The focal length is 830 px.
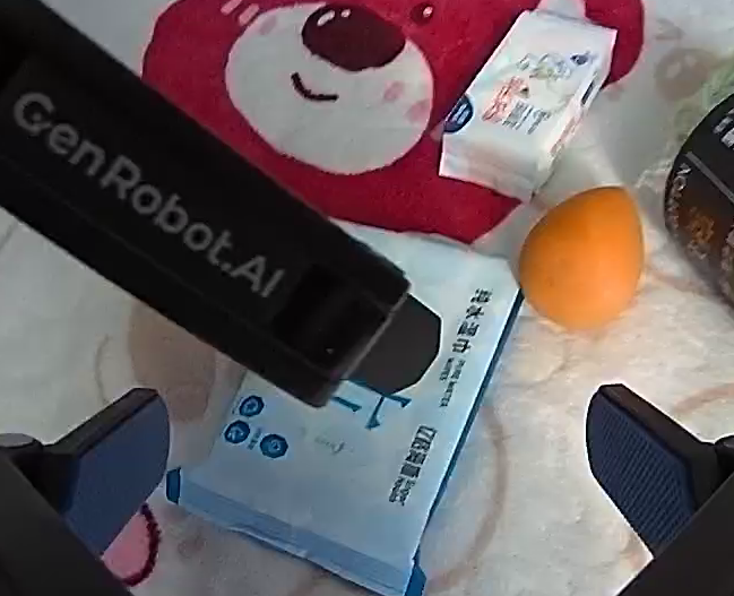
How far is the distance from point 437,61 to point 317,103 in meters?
0.055

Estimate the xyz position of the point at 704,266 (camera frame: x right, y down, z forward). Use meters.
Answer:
(0.109, -0.009, 0.258)

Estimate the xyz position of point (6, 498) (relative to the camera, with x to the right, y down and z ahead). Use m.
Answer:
(-0.037, 0.021, 0.080)

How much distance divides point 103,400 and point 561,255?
0.532 feet

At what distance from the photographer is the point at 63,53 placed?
0.078m

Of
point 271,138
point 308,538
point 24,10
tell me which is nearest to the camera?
point 24,10

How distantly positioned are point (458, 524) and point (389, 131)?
166 mm

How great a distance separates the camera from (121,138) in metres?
0.086

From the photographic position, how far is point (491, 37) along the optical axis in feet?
1.180

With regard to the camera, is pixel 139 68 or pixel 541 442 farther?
pixel 139 68

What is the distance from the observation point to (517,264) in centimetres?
27.3

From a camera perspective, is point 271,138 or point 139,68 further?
point 139,68

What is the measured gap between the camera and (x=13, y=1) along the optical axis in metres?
0.073

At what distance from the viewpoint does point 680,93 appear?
0.326m

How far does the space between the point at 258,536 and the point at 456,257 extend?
4.51 inches

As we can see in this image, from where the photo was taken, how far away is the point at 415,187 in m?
0.322

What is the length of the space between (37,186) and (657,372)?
0.728 feet

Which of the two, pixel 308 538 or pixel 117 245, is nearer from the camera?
pixel 117 245

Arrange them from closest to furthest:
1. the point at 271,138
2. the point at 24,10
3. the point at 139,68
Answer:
1. the point at 24,10
2. the point at 271,138
3. the point at 139,68

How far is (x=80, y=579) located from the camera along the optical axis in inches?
2.65

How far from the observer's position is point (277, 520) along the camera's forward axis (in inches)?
9.32

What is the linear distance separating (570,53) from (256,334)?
0.864ft

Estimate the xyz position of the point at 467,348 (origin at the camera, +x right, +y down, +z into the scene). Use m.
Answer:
(0.031, 0.016, 0.261)
